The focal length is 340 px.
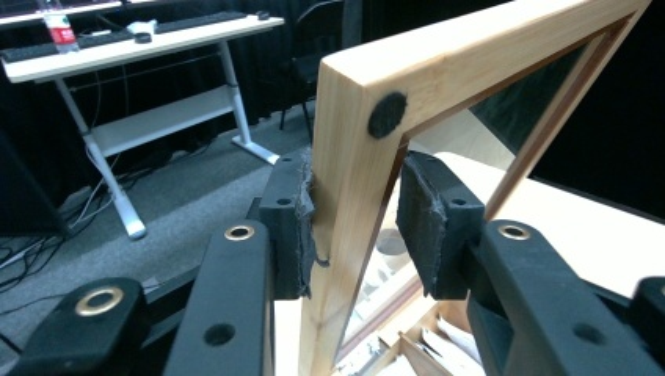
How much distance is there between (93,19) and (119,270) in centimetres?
109.6

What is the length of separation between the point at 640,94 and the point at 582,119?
0.210 feet

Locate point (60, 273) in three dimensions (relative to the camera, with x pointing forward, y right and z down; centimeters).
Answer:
(135.6, -109.0, 34.7)

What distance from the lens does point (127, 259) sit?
1.395m

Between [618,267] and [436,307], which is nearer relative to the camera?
[436,307]

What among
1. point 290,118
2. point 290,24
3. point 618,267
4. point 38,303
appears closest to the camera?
point 618,267

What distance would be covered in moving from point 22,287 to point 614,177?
1.841 m

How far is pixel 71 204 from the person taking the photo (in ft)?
5.640

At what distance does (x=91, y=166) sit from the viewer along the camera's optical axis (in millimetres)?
1750

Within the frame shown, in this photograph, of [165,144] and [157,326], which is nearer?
[157,326]

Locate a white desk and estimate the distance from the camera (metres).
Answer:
(132, 49), 1.237 metres

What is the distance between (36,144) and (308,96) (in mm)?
1529

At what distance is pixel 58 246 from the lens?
148.6 centimetres

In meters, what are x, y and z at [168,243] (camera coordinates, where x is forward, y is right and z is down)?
(1.453, -0.697, 0.242)

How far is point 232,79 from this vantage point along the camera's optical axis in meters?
1.855

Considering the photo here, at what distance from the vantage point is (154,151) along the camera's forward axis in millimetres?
2001

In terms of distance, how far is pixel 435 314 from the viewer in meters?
0.284

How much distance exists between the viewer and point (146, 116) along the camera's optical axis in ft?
5.632
